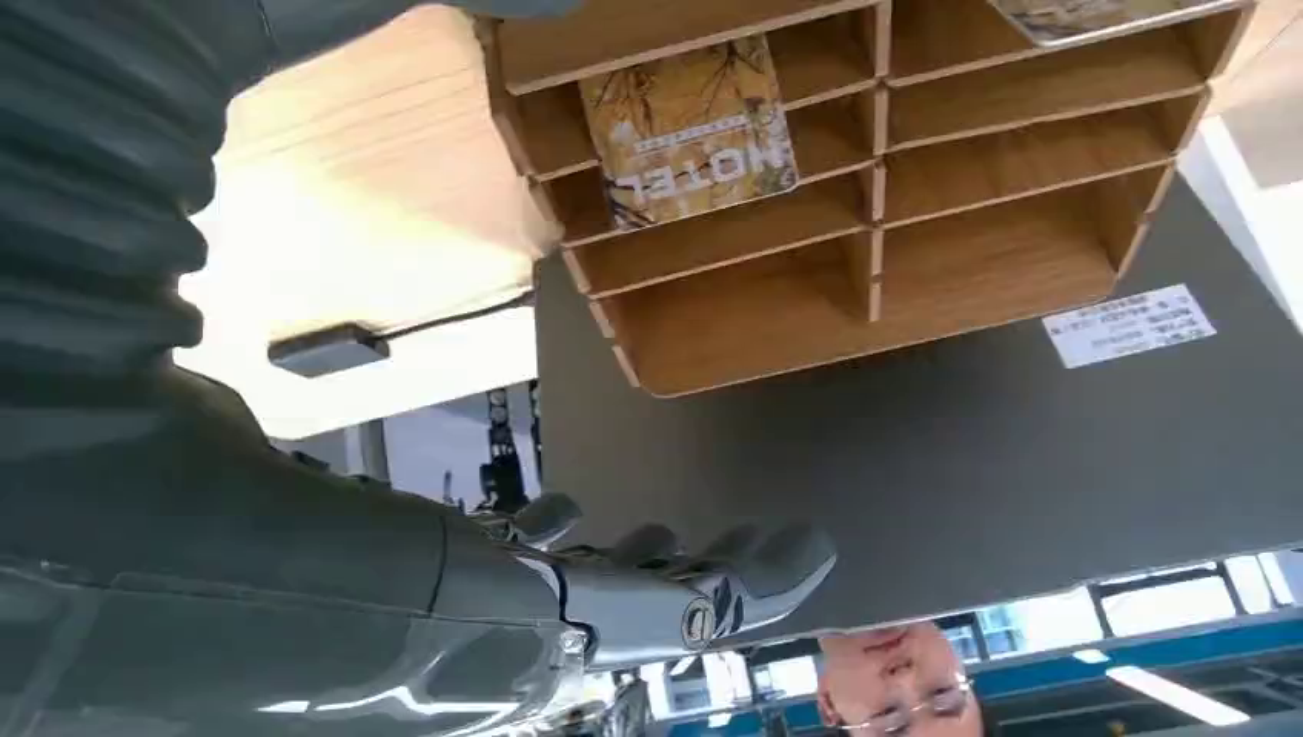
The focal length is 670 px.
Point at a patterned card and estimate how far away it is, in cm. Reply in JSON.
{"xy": [686, 111], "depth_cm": 18.3}
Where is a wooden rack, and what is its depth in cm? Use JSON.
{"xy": [988, 146], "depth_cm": 21.9}
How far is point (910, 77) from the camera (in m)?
0.182
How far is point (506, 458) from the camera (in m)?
2.426
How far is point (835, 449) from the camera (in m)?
0.318
